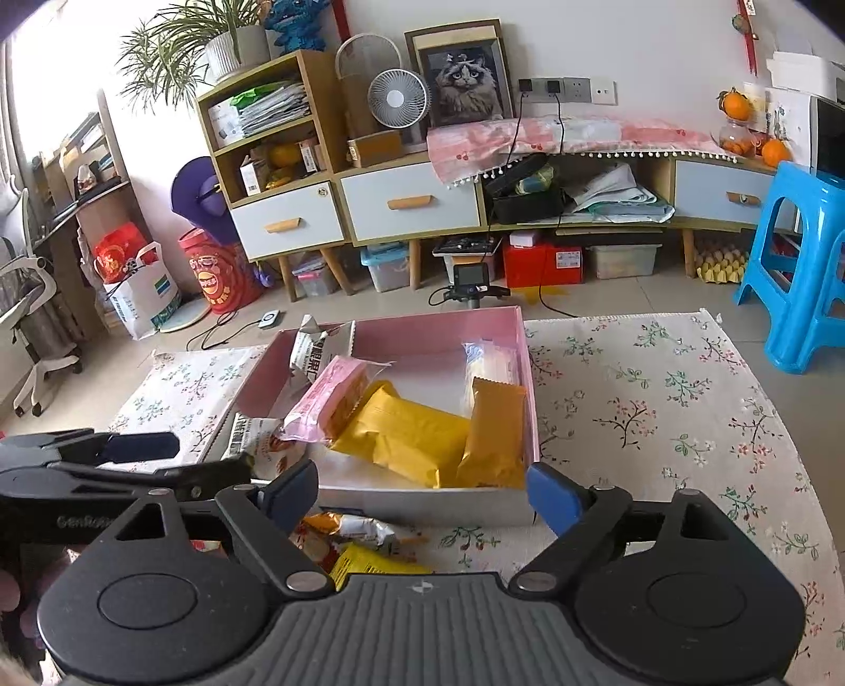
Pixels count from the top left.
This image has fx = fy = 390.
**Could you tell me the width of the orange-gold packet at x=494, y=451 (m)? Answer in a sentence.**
The width across the orange-gold packet at x=494, y=451 works out to 0.035 m.

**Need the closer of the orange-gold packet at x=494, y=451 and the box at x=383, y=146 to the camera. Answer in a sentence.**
Between the orange-gold packet at x=494, y=451 and the box at x=383, y=146, the one more in the foreground is the orange-gold packet.

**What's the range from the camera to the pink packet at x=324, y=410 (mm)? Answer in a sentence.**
The pink packet at x=324, y=410 is at a depth of 277 mm.

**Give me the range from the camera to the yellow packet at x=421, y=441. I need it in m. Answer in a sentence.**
Looking through the camera, the yellow packet at x=421, y=441 is about 0.255 m away.

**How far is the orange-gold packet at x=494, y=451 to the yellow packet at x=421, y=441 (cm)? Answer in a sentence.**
From the orange-gold packet at x=494, y=451 to the yellow packet at x=421, y=441 it is 5.2 cm.

